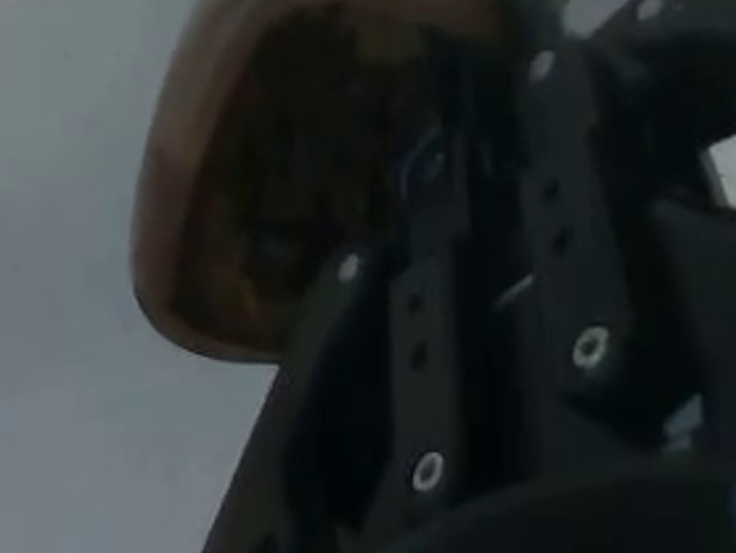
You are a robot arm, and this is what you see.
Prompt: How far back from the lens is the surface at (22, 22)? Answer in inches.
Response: 15.9 inches

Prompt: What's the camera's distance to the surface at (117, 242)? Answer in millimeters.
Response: 460 millimeters

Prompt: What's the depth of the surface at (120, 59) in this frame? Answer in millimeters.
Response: 414 millimeters

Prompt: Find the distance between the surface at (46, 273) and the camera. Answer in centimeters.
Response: 46.8 centimeters

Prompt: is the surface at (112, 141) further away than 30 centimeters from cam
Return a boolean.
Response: true

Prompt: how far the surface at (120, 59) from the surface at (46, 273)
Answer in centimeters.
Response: 8.3 centimeters

